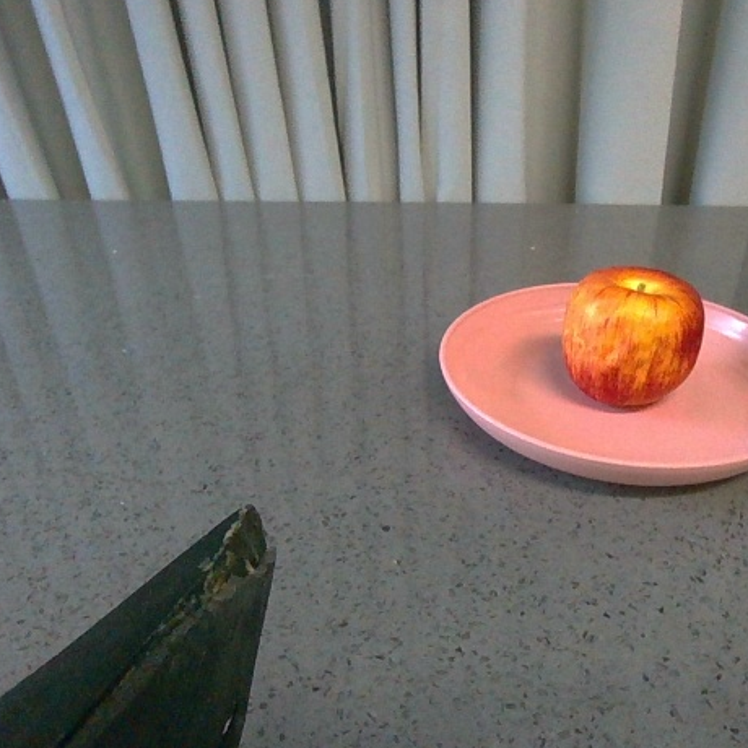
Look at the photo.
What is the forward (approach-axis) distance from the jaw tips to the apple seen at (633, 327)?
Roughly 0.194 meters.

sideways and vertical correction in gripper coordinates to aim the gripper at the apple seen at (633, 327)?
Move the gripper 0.068 meters right and 0.060 meters down.

